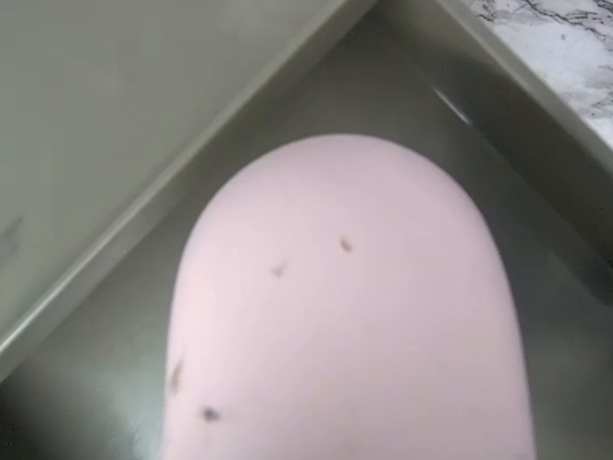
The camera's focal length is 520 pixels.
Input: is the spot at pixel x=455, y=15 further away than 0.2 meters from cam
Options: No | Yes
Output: No
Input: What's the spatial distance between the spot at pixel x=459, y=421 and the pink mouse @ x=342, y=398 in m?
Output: 0.017 meters.
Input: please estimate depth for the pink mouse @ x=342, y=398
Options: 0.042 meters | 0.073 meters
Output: 0.073 meters
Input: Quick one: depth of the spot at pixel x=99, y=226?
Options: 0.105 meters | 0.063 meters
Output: 0.105 meters
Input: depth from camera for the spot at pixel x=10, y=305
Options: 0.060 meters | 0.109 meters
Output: 0.109 meters
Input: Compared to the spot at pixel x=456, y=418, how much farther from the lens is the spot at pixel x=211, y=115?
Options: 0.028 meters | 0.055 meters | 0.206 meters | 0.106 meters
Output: 0.028 meters
